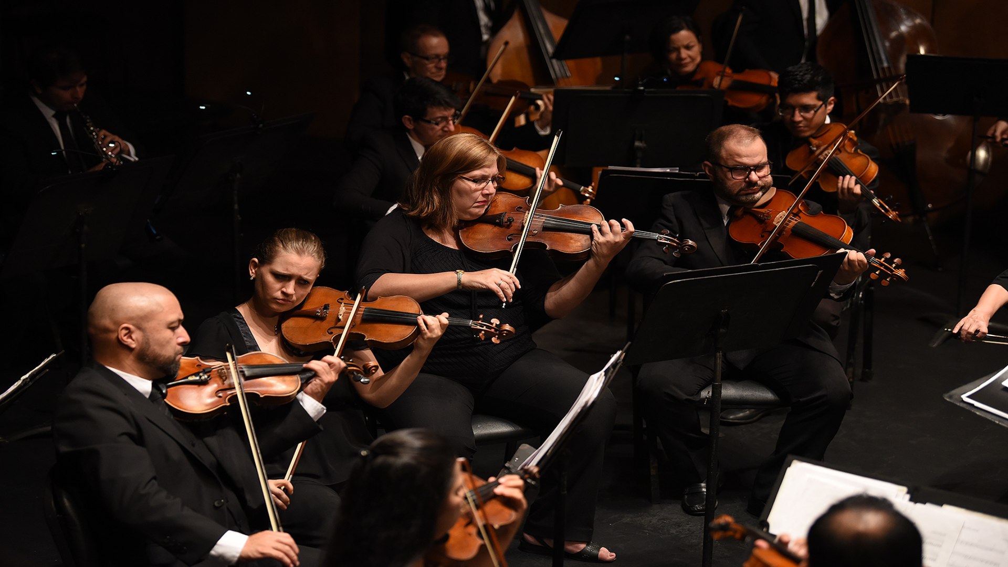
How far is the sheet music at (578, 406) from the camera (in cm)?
432.0
